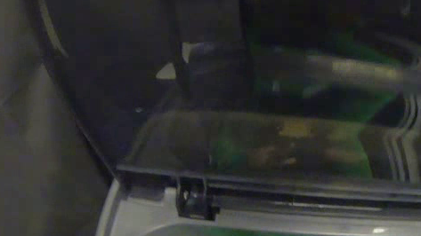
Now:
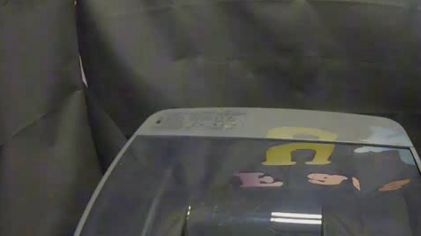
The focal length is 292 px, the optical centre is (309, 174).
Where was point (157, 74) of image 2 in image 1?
hidden
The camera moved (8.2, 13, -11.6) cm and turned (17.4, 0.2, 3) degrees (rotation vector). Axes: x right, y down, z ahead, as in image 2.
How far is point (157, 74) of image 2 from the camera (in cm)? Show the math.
Match in image 1: hidden, so can't triangulate
Estimated depth ≈ 61.0 cm
